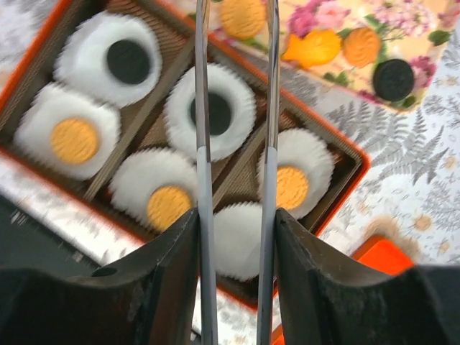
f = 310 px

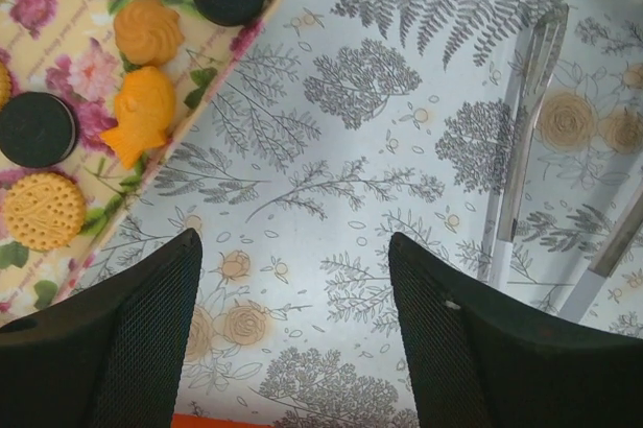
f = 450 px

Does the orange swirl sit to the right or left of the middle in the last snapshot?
left

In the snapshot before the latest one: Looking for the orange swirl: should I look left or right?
right

